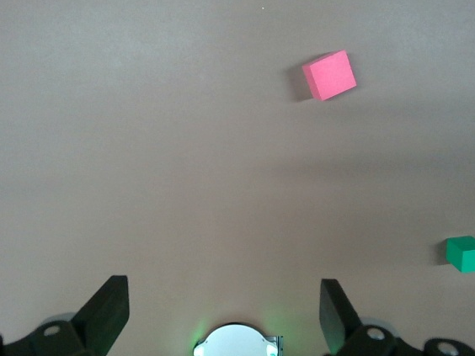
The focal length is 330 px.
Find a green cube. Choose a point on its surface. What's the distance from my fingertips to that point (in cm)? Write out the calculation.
Where the fingertips would meet: at (224, 296), depth ≈ 16.4 cm
Green cube: at (467, 254), depth ≈ 62.0 cm
Forward = object depth - fingertip depth = 62.0 - 16.4 = 45.6 cm
Right of the fingertips ≈ 43.7 cm
Down from the fingertips ≈ 9.3 cm
Distance = √(forward² + right² + down²) = √(45.6² + 43.7² + 9.3²) = 63.8 cm
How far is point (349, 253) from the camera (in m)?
0.672
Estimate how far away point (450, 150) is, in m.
0.608
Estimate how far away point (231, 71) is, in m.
0.560
